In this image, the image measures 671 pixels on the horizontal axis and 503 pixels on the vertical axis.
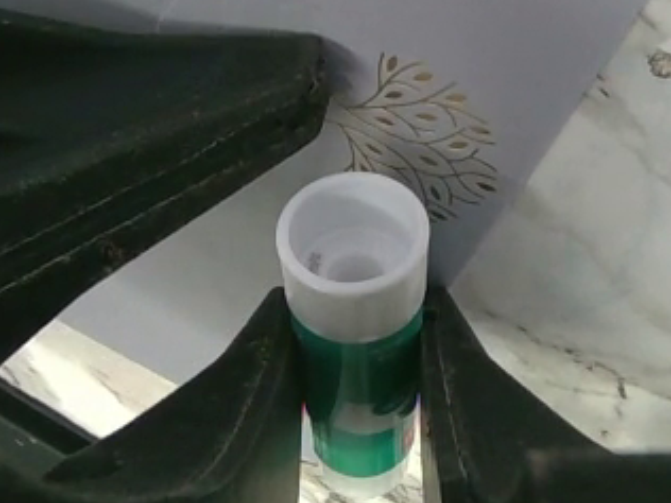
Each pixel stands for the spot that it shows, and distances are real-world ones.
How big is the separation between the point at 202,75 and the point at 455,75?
0.03m

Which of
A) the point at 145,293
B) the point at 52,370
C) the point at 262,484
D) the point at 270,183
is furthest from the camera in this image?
the point at 52,370

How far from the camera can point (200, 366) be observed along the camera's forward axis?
0.668 ft

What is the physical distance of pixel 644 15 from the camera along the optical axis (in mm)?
95

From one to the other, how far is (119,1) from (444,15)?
5.2 centimetres

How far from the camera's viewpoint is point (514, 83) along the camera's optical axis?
0.11 metres

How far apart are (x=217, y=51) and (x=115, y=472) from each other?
0.204ft

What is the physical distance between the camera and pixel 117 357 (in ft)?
0.72

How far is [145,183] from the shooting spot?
10.4 centimetres

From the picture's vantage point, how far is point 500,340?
0.15 metres

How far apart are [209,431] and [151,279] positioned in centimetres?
10.0

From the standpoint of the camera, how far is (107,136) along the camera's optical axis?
0.332 feet

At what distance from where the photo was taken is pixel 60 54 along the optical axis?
0.12 m

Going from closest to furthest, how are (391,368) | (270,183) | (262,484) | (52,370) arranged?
(262,484) < (391,368) < (270,183) < (52,370)

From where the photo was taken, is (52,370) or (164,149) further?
(52,370)

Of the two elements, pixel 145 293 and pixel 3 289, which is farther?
pixel 145 293

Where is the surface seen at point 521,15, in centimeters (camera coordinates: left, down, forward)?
(-2.3, -3.0, 10.2)

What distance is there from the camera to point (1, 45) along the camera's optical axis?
120mm

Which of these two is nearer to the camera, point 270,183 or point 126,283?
point 270,183

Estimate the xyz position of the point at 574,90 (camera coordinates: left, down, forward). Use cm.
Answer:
(-3.1, -2.1, 10.6)

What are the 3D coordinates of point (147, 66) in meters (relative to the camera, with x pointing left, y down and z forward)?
(0.026, -0.026, 0.116)

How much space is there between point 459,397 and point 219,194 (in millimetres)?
41

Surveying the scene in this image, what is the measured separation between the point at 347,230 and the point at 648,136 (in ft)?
0.14
